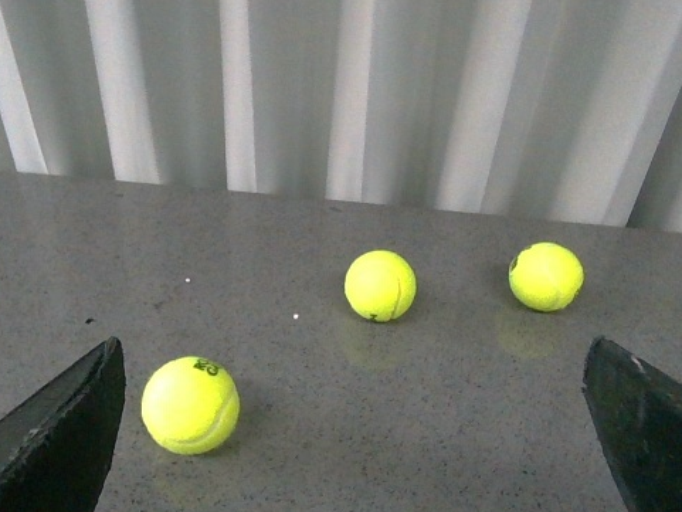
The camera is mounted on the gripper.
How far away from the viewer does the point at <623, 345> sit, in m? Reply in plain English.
The point at <623, 345> lies at roughly 0.556 m from the camera.
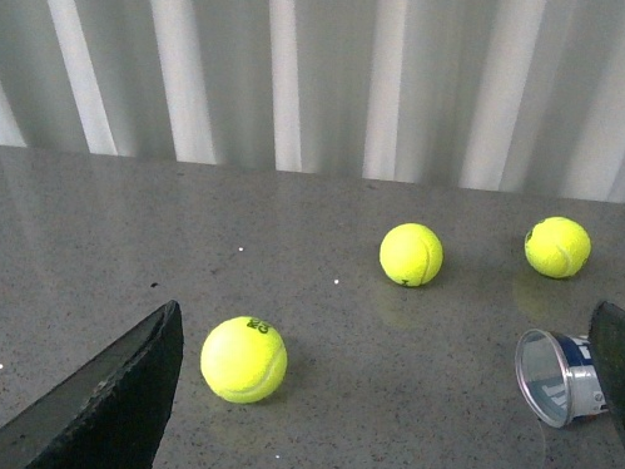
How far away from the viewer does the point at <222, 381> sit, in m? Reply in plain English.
The point at <222, 381> lies at roughly 0.379 m from the camera.
